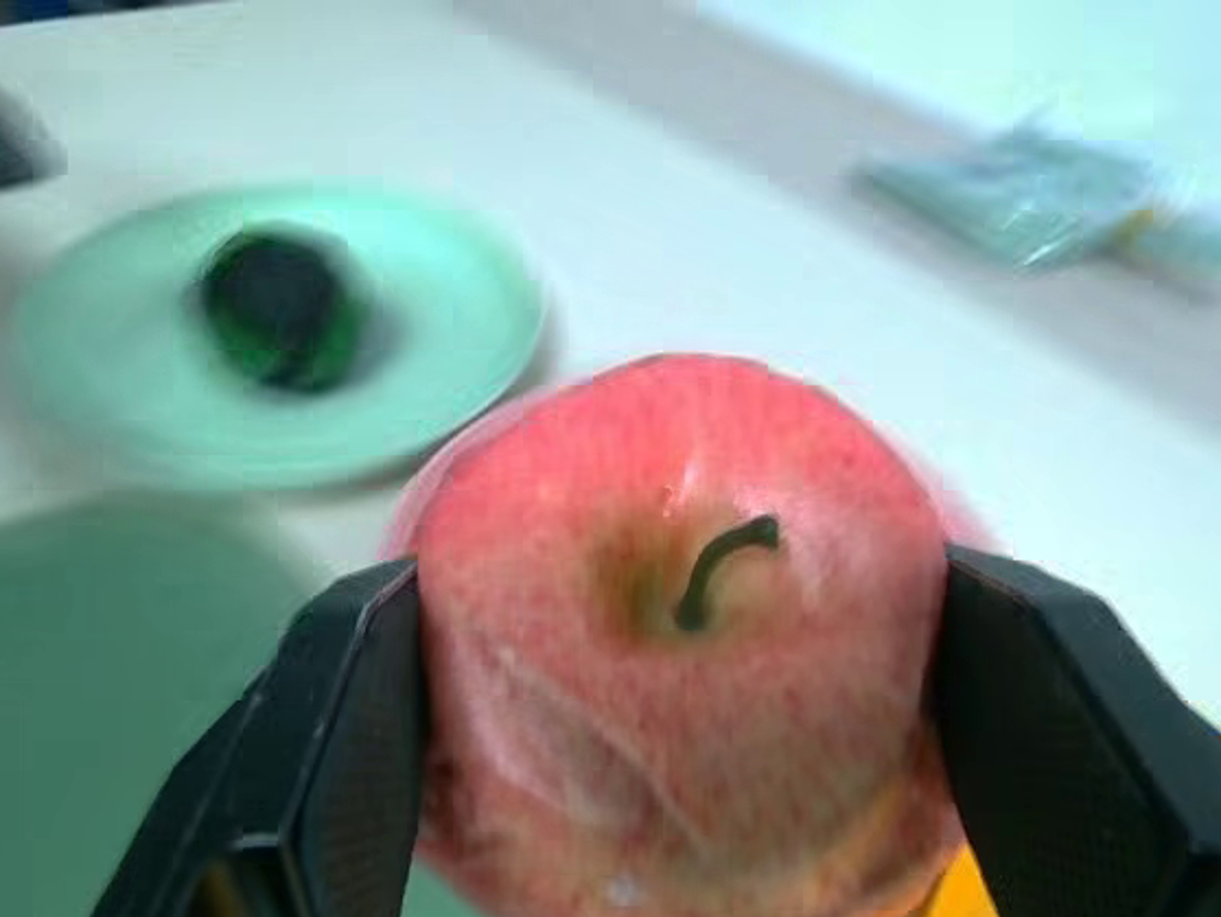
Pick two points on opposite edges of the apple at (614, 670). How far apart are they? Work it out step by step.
Real span ≈ 5.0 cm
Endpoints: (427, 664), (922, 681)
Span in pixels = sqrt((922 - 427)^2 + (681 - 664)^2) = 495 px
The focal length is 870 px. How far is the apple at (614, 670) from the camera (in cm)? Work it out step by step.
Depth = focal length * real span / span in pixels = 870 * 5.0 / 495 = 8.8 cm
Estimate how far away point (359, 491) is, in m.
0.296
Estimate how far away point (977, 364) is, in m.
0.384
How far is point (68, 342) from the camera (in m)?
0.318
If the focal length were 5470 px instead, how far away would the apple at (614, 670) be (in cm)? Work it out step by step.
Depth = focal length * real span / span in pixels = 5470 * 5.0 / 495 = 55.3 cm
